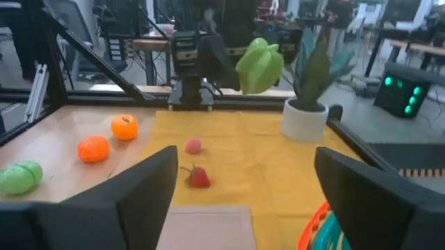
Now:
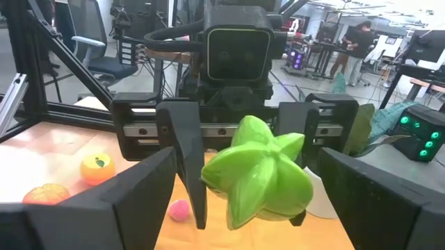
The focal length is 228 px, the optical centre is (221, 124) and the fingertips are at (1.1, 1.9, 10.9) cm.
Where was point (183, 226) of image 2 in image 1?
[197, 156]
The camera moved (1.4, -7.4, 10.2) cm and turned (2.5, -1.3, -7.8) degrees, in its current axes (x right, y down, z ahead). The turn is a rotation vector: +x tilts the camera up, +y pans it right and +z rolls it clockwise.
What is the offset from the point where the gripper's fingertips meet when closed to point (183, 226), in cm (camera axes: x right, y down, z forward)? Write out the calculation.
Match in image 1: (197, 156)
Lens distortion: small
Without the rotation = (197, 156) rotated by (-2.5, 1.3, 7.8) degrees = (197, 163)
Shift in y = 163 − 226 = -63 px
Pixels from centre = 163 − 124 = 39 px
Depth = (focal length × move down − pixels from centre × move ahead) / shift = (228 × (-7.4) − 39 × 10.2) / (-63) = (-1687.2 − 397.8) / (-63) = -2085 / (-63) = 33.1 cm
Right of the camera ≈ -5.6 cm
Down from the camera ≈ 15.0 cm
From the fingertips = (right, down, depth) − fingertips = (-5.6, 15.0, 33.1) − (1.1, 1.9, 10.9) = (-6.7, 13.1, 22.2) cm
Between the fingers? no
